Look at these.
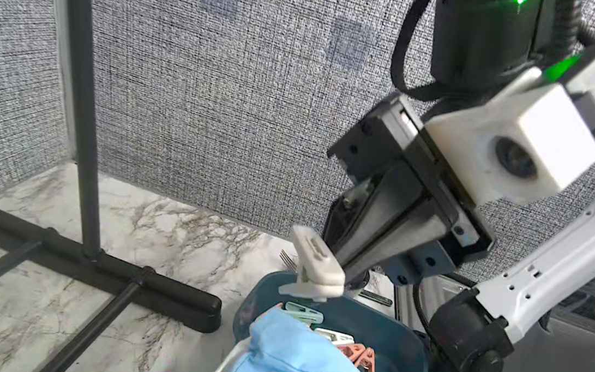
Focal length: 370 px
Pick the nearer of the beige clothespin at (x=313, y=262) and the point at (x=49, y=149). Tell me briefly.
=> The beige clothespin at (x=313, y=262), I think.
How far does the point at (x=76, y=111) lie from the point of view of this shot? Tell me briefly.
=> The camera is 40.2 centimetres from the point at (x=76, y=111).
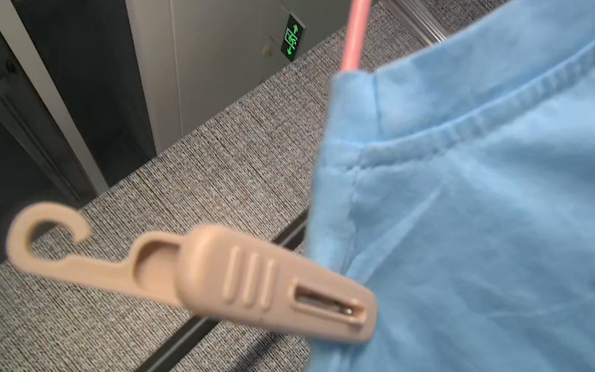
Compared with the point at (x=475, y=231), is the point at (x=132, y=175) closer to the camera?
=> no
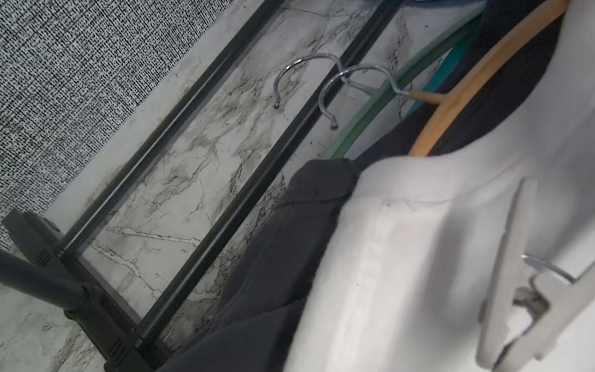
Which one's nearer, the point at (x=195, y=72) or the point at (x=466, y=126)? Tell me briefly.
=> the point at (x=466, y=126)
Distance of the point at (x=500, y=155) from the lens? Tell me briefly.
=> Looks like 16.0 centimetres.
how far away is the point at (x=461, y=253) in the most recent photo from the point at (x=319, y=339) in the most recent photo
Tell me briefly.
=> Just about 6.2 centimetres.
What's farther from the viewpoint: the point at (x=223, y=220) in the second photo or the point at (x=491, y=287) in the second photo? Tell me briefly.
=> The more distant is the point at (x=223, y=220) in the second photo.
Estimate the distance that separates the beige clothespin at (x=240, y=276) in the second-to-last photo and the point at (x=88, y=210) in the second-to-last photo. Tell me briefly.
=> Estimated: 52.7 centimetres.
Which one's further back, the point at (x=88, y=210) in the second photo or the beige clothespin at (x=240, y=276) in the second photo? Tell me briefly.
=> The point at (x=88, y=210) in the second photo is further away.
